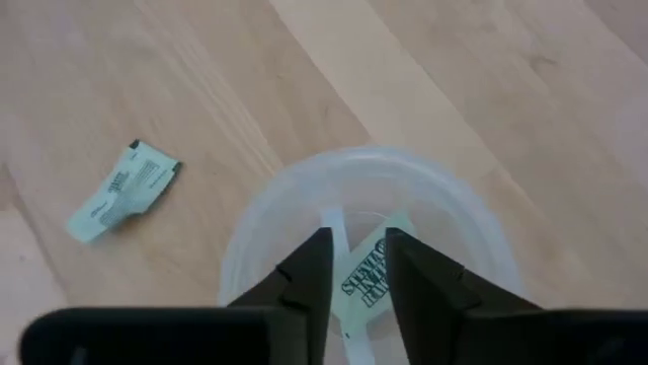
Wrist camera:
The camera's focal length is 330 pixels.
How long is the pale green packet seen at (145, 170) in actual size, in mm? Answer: Taking its longest dimension, the pale green packet seen at (145, 170) measures about 61 mm.
